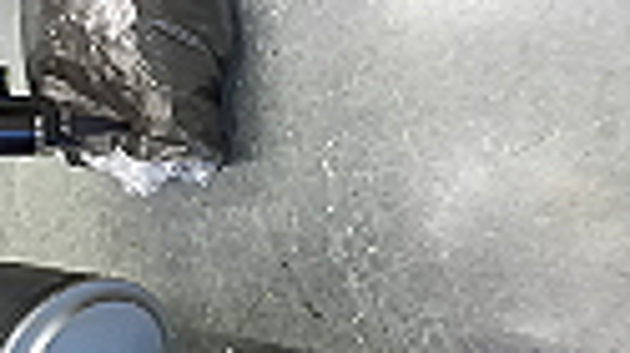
the dark trash bag @ [128, 32] depth estimate (cm):
48.3
dist the dark trash bag @ [128, 32] to the spot at pixel [224, 37] (cm):
11.4
distance the spot at pixel [587, 168] to the spot at pixel [299, 32] (cm):
33.6
